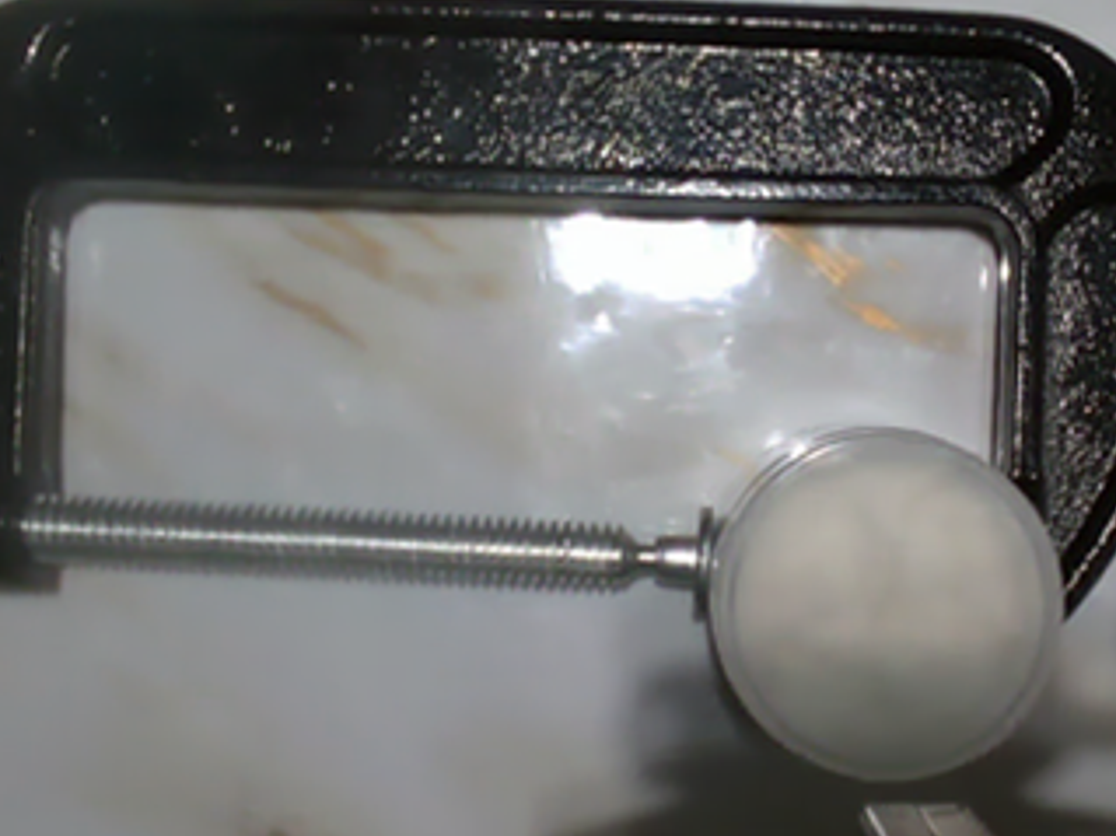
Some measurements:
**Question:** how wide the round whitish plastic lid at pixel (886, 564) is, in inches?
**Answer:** About 2.6 inches

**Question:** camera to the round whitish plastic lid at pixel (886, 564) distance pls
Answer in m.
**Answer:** About 0.298 metres

